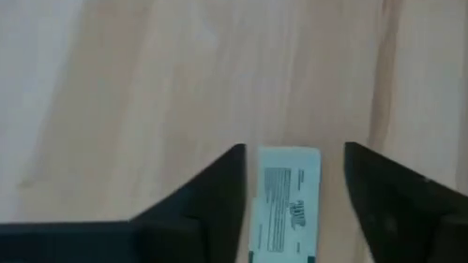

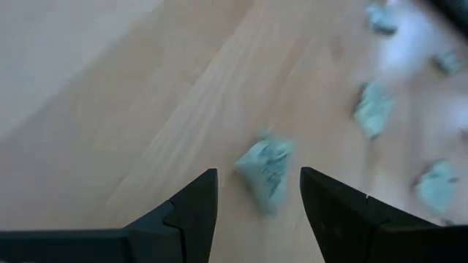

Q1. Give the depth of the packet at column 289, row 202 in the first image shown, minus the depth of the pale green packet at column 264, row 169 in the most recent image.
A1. 1.4 in

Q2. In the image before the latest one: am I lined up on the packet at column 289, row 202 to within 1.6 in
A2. no

